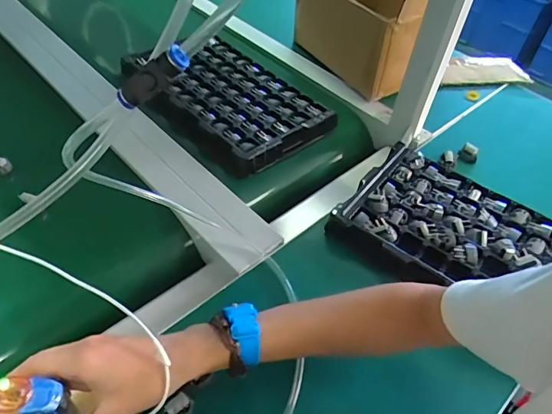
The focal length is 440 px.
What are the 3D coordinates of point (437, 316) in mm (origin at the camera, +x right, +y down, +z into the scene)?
(145, 98, 397)

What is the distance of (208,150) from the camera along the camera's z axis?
660 mm

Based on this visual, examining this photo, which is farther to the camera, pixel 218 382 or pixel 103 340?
pixel 218 382

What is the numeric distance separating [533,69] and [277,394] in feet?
6.099

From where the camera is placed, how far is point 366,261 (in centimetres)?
55.5

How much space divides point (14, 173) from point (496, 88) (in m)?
0.822

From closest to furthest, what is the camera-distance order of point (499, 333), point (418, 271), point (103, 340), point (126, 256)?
point (499, 333) < point (103, 340) < point (418, 271) < point (126, 256)

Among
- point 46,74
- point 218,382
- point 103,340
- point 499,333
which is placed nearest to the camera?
point 499,333

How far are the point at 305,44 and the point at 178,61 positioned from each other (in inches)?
29.46

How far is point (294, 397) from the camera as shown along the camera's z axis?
43.6 centimetres

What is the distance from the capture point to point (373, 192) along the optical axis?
0.598 meters

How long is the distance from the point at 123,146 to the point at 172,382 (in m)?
0.402

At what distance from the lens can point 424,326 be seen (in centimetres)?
39.9

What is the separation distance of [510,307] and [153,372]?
281 millimetres

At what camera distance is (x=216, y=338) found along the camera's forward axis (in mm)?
387

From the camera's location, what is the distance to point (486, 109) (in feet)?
2.632

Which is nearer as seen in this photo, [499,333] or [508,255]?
[499,333]

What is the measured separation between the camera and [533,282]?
0.998ft

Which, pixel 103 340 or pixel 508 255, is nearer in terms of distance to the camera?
pixel 103 340

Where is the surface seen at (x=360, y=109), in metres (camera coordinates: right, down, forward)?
(0.149, -0.172, 0.775)

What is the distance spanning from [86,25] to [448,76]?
150.9cm

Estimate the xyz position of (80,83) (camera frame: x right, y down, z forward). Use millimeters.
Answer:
(-348, -219, 784)

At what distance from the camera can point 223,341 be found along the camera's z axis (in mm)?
382
